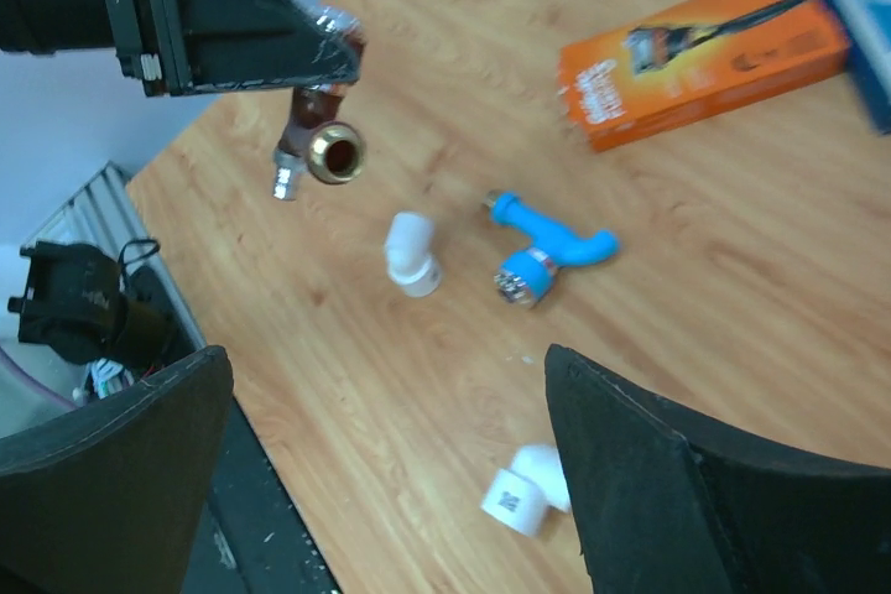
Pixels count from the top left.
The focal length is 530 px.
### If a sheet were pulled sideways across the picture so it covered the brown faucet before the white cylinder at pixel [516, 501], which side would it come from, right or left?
left

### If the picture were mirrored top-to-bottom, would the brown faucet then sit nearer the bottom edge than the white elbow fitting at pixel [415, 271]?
yes

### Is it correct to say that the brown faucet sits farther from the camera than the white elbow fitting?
no

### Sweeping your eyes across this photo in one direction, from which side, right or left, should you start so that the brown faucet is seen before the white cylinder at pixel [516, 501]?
left

